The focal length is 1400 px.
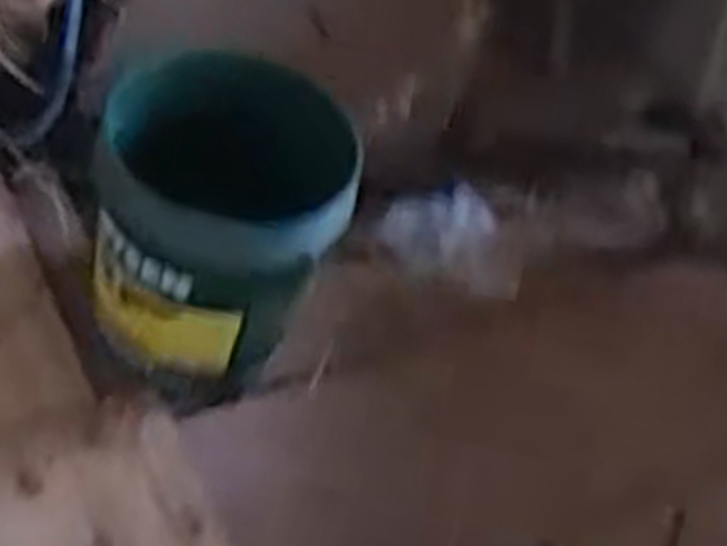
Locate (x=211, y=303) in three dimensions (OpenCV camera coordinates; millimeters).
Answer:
(-164, 33, 1504)

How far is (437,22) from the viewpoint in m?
1.765

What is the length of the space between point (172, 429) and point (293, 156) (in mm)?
345

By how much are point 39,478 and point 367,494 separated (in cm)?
36.6

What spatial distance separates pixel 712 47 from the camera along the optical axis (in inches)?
87.23

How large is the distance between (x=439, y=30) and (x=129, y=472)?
0.672m

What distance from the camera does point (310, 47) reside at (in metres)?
1.743

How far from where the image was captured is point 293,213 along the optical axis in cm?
146.1

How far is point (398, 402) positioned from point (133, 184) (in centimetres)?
41.5

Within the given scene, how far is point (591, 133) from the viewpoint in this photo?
84.63 inches

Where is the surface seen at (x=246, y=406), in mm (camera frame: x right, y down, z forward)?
(-140, 160, 1670)

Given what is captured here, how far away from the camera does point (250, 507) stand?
1597 millimetres

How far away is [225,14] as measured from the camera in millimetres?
1725

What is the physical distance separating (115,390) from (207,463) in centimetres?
13.7

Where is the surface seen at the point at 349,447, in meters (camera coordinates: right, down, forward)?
(-0.017, 0.200, 1.622)

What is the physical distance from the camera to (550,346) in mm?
1635

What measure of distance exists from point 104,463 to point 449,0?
2.348 ft

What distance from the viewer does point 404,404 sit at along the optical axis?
163.3cm
